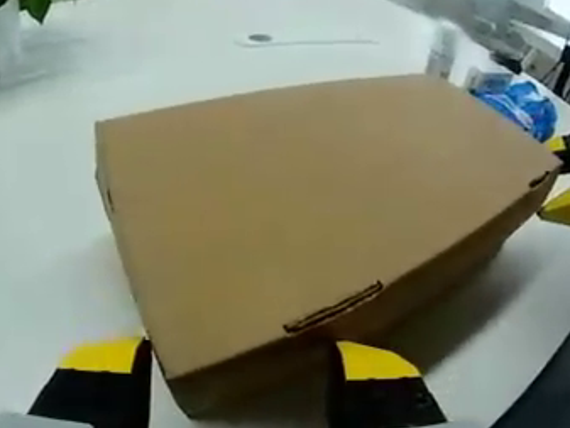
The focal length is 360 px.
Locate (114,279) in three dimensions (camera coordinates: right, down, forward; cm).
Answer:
(-11.2, 4.6, 21.6)

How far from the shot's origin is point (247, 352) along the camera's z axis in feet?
0.322

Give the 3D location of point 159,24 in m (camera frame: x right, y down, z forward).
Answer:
(-0.237, -0.365, 0.588)

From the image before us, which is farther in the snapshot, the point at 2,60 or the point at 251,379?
the point at 2,60

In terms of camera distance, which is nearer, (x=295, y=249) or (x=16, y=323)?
(x=295, y=249)

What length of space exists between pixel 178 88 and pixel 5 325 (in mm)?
332

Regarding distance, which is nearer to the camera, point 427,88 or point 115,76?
point 427,88

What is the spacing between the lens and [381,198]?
15.1cm

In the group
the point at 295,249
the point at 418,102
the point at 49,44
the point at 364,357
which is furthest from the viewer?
the point at 49,44

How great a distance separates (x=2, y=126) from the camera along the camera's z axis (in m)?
0.314

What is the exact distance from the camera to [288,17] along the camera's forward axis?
688 millimetres

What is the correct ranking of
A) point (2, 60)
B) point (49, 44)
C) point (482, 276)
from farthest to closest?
point (49, 44), point (2, 60), point (482, 276)

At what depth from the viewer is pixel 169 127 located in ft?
0.567

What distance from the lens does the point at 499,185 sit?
0.569 feet

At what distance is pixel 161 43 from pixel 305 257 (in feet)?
1.751

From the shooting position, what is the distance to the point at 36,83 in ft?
1.275

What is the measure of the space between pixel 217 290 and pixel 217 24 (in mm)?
638

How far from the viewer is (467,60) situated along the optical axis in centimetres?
68.3

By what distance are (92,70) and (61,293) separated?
0.369 metres

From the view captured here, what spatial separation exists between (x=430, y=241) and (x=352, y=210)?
1.38 inches

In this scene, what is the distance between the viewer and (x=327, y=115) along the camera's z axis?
19.6 centimetres

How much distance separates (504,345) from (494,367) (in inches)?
0.86

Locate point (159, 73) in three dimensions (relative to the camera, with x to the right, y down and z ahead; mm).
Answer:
(-167, -188, 432)
